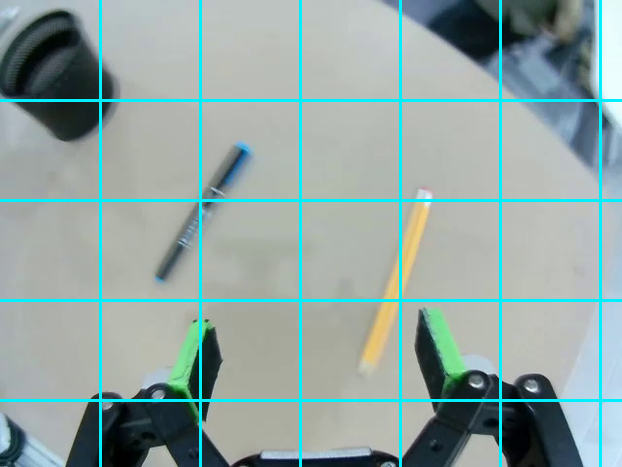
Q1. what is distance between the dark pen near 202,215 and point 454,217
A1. approx. 23.2 centimeters

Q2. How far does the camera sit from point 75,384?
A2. approx. 24.8 centimeters

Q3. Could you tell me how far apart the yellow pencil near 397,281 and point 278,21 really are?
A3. approx. 27.6 centimeters

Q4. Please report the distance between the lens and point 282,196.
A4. approx. 29.3 centimeters

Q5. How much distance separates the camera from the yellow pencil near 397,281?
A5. approx. 30.6 centimeters

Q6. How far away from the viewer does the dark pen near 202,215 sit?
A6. approx. 27.8 centimeters

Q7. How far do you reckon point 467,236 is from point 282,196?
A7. approx. 18.3 centimeters

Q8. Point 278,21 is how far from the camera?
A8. approx. 30.3 centimeters

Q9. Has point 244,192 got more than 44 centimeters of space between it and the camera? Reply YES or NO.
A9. NO

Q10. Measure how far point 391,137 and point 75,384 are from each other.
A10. approx. 37.0 centimeters

